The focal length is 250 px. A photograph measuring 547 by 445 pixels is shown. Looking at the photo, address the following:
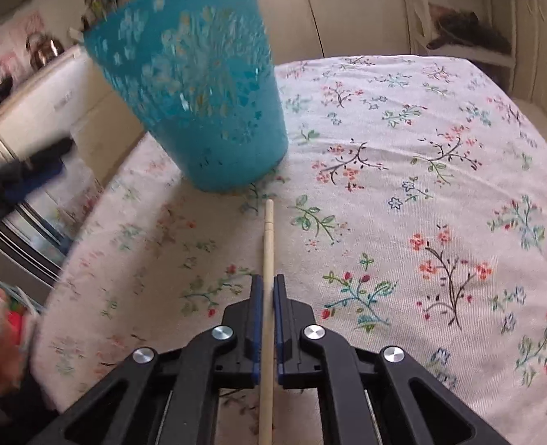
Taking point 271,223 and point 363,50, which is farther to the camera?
point 363,50

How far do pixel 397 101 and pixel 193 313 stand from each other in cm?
26.0

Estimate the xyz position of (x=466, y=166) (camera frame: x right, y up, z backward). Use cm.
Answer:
(14.5, 4.2, -14.7)

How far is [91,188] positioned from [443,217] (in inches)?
41.61

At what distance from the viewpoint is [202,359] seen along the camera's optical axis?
0.216 feet

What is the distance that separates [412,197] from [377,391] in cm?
12.5

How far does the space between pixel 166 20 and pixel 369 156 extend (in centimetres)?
16.6

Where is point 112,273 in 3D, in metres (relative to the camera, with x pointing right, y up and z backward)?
(-0.139, -0.044, -0.184)

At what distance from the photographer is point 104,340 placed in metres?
0.144

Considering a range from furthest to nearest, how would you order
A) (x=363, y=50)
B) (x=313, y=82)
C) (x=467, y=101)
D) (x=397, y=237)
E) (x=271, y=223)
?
1. (x=363, y=50)
2. (x=313, y=82)
3. (x=467, y=101)
4. (x=271, y=223)
5. (x=397, y=237)

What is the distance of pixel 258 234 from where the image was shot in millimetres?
168

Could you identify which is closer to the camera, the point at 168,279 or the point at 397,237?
the point at 397,237

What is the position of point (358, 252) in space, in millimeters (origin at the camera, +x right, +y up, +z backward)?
(48, -17, -139)

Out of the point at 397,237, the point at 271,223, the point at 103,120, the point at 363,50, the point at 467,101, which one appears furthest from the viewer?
the point at 103,120

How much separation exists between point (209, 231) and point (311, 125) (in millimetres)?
135

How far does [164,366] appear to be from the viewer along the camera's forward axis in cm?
6.7

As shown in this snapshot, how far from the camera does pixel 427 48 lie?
47.8 centimetres

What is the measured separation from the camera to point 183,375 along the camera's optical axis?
0.189ft

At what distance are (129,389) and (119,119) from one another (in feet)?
5.044

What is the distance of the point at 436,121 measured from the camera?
0.602 ft

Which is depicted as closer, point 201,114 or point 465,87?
point 201,114

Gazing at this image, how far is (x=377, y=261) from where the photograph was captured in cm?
13.1

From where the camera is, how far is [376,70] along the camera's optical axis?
0.265m
